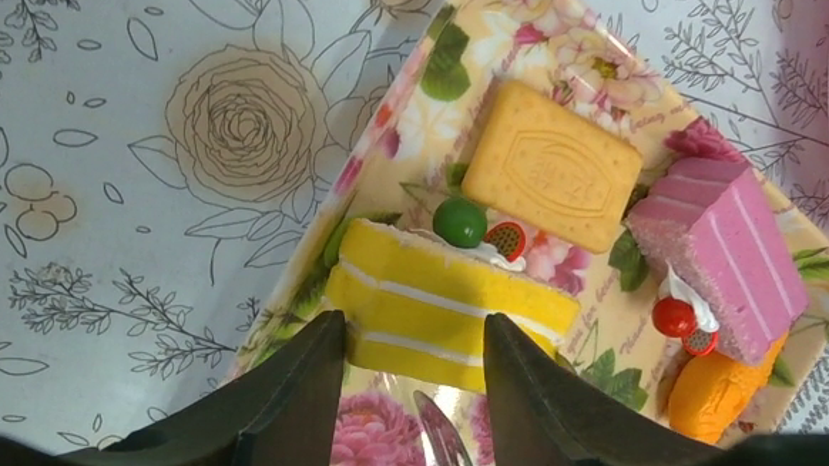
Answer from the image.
Prompt: If the pink cake @ (704, 227) drifted to the left in the image, would it gain clearance from the yellow biscuit cake @ (415, 291)?
Response: no

Prompt: Would sliding the pink cake @ (704, 227) leftward in the image start closing the horizontal gap to the yellow biscuit cake @ (415, 291)?
Response: yes

